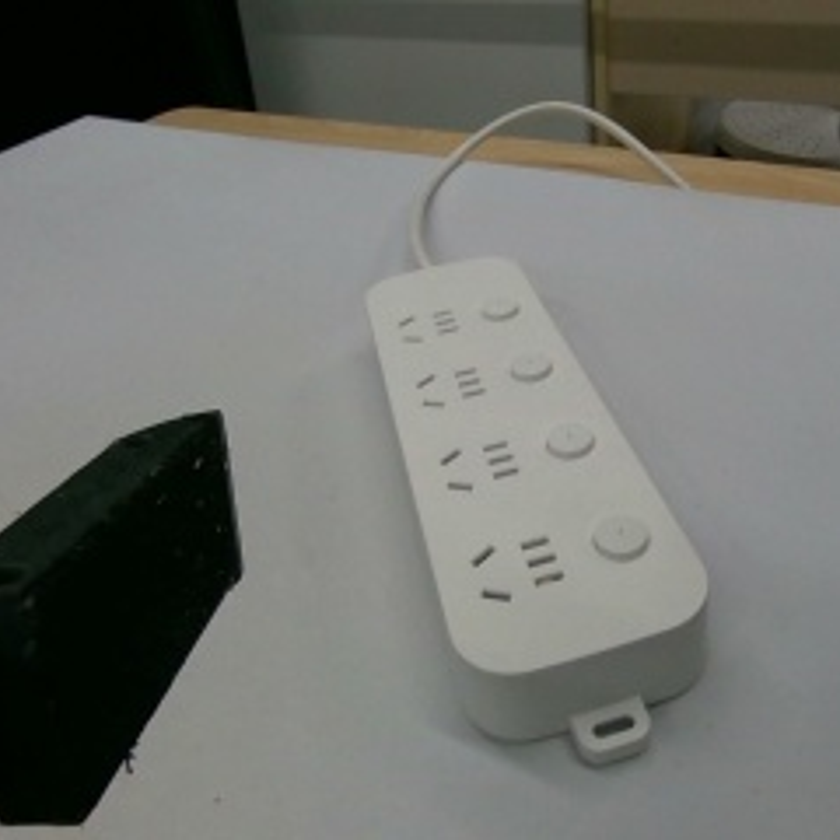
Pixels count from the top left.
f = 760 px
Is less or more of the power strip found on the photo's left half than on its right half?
less
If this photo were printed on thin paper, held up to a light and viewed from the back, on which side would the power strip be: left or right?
left
